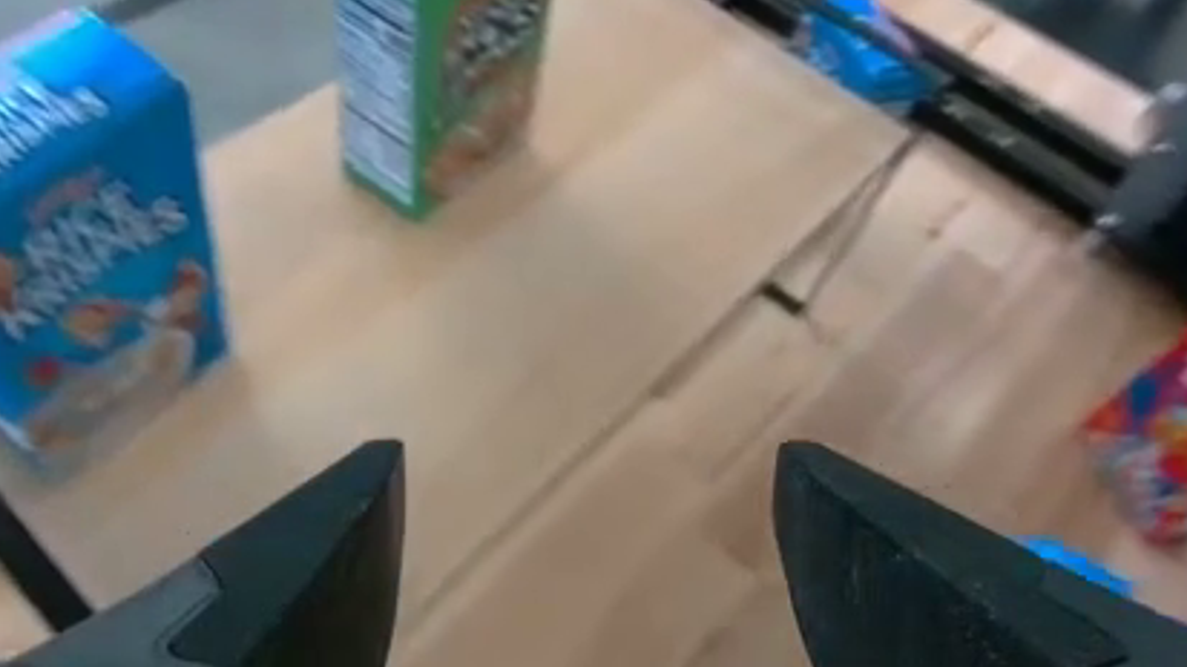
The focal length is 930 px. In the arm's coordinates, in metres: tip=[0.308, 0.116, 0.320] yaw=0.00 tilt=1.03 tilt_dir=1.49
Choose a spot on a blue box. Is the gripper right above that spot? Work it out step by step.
Blue box: at (41, 231)
Going straight down, the gripper lands: below the image
Gap right in the image ≈ -0.115 m
Gap up in the image ≈ 0.103 m
Image right, in the arm's axes = (cos(yaw), sin(yaw)) = (cos(0.00), sin(0.00)) = (1.000, 0.000)
Image up, in the arm's axes = (-sin(yaw), cos(yaw)) = (0.000, 1.000)
Move = gap right * image right + gap up * image up = -0.115 * (1.000, 0.000) + 0.103 * (0.000, 1.000) = (-0.115, 0.103) m
Goal = tip + move = (0.308, 0.116) + (-0.115, 0.103) = (0.193, 0.219) m
Length of the move = sqrt((-0.115)^2 + 0.103^2) = 0.154 m
Lined up (within 0.02 m)? 0.154 >= 0.02, so no
